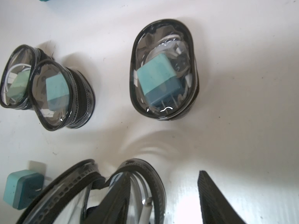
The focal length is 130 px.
shift to point the fingers at the filled pouch at column 15, row 76:
0.252 m left, 0.030 m up.
shift to point the fingers at the loose teal adapter at column 23, row 191:
0.207 m left, 0.105 m down.
the loose teal adapter at column 23, row 191 approach depth from the fingertips:
0.056 m.
